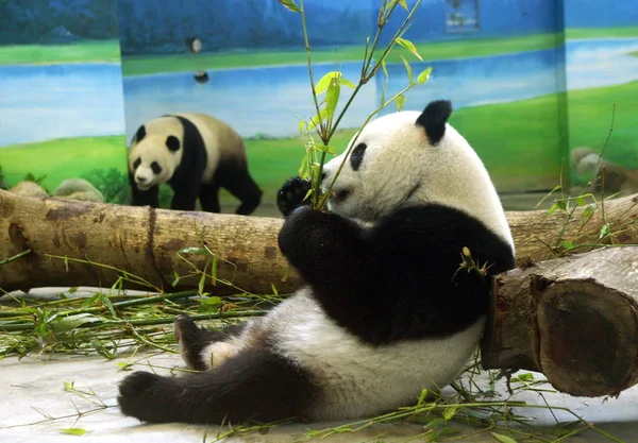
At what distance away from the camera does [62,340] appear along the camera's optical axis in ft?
10.6

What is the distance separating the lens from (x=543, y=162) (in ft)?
23.2

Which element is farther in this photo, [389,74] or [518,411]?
[389,74]

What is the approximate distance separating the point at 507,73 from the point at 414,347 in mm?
5586

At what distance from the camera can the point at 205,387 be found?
2135 mm

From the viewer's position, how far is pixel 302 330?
222 centimetres

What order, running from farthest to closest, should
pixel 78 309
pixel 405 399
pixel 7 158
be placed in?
1. pixel 7 158
2. pixel 78 309
3. pixel 405 399

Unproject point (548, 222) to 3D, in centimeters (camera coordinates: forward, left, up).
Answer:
(362, -118, -1)

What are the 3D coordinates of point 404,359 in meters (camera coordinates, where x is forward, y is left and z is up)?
(2.15, -0.26, -0.42)

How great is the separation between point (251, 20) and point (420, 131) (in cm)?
511

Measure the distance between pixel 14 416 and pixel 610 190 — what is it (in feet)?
19.9

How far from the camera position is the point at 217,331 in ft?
9.17

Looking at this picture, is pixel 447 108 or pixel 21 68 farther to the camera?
pixel 21 68

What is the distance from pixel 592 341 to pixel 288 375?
0.87 meters

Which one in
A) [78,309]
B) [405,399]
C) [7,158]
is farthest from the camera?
[7,158]

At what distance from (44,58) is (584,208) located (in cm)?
549

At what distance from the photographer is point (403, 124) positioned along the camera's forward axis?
246 centimetres

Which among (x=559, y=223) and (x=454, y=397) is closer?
(x=454, y=397)

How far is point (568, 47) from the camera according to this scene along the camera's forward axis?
22.7 feet

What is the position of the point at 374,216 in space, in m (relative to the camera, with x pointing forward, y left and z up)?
(2.47, -0.20, 0.02)

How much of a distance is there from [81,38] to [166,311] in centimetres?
427

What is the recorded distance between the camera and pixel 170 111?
7.16 metres

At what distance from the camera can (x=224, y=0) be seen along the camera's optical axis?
7.13m
